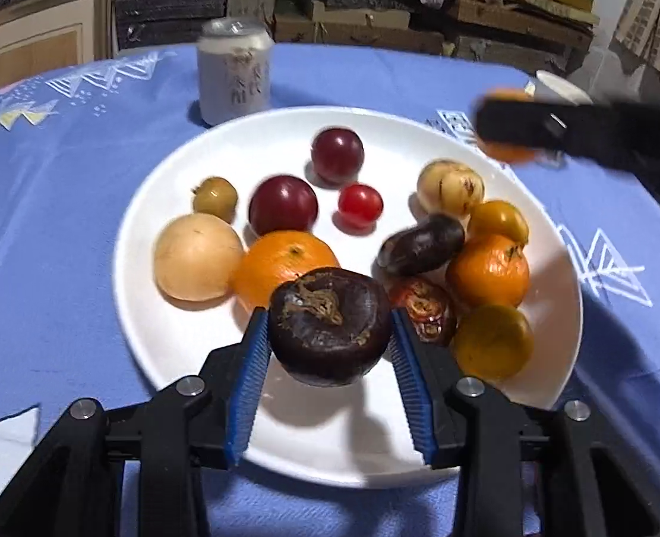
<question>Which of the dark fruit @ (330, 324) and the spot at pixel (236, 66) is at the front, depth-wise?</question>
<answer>the dark fruit @ (330, 324)</answer>
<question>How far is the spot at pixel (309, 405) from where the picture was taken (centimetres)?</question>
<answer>15.1 centimeters</answer>
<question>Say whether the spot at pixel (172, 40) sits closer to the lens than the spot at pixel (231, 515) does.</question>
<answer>no</answer>
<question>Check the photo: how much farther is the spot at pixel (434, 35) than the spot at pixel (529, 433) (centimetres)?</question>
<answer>104.3 centimeters</answer>
